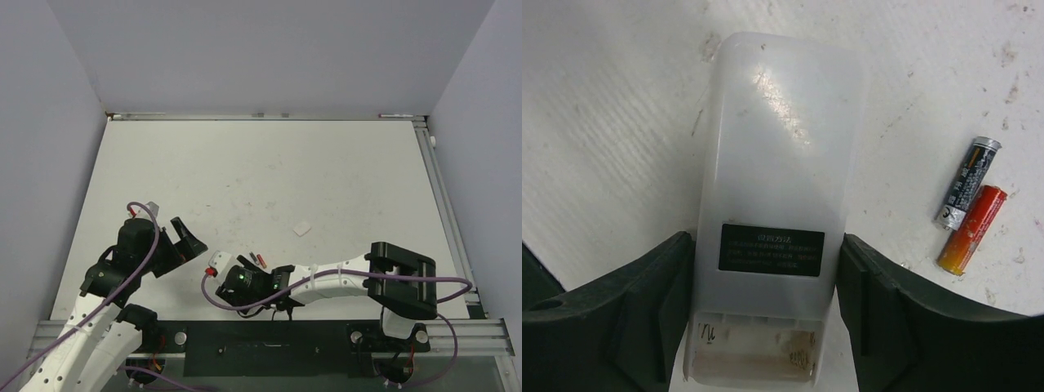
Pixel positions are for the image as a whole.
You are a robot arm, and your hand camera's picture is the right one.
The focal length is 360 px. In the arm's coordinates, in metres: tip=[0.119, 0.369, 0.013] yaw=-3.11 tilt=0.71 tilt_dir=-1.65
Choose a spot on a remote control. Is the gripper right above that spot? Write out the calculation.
Remote control: pixel (773, 163)
Where the gripper would land: (763, 239)
Gap right in the image: about 0.001 m
Gap up in the image: about 0.033 m
Image right, in the arm's axes = (cos(yaw), sin(yaw)) = (cos(-3.11), sin(-3.11)) = (-1.000, -0.032)
Image up, in the arm's axes = (-sin(yaw), cos(yaw)) = (0.032, -1.000)
Move = gap right * image right + gap up * image up = 0.001 * (-1.000, -0.032) + 0.033 * (0.032, -1.000) = (0.000, -0.033) m
Target = tip + move = (0.119, 0.369) + (0.000, -0.033) = (0.119, 0.336) m
Length of the move = sqrt(0.000^2 + (-0.033)^2) = 0.033 m
Lined up (within 0.02 m)? 0.033 >= 0.02, so no
